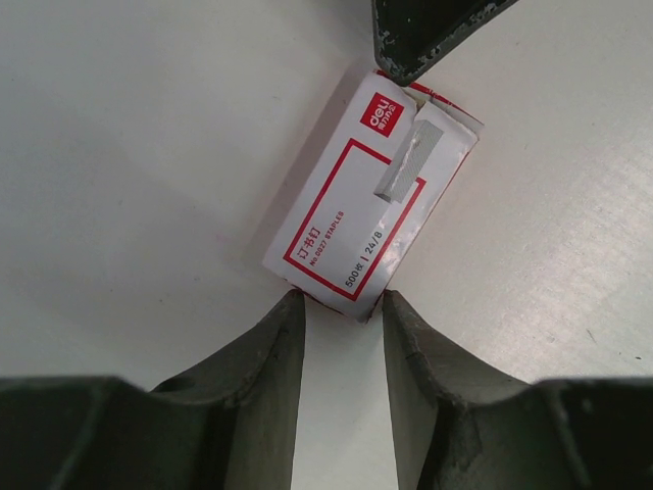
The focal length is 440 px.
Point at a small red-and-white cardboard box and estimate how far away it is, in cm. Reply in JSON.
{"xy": [404, 138], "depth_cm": 12.9}
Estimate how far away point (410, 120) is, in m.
0.13
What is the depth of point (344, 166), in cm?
13.2
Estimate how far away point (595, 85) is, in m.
0.14
